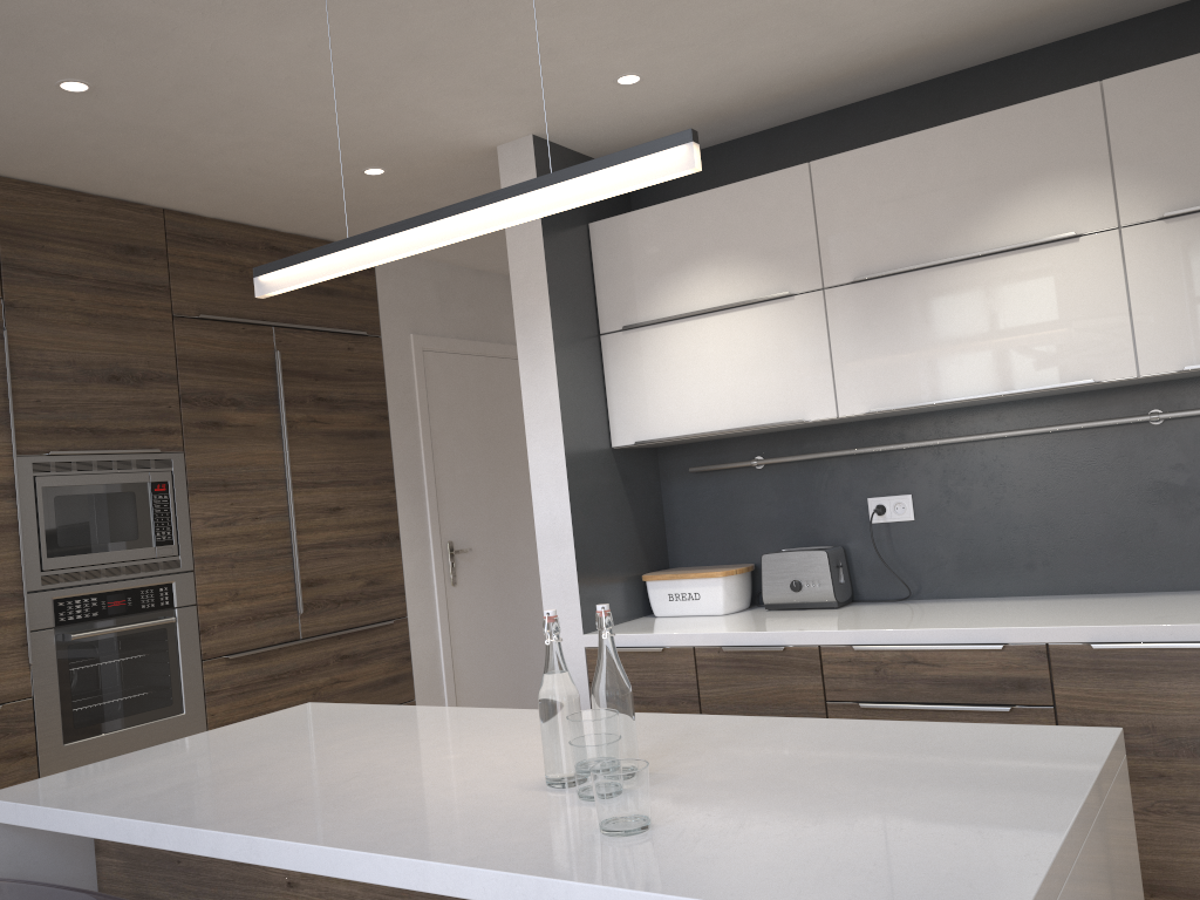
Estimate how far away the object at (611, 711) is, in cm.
148.2
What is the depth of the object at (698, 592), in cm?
363.7
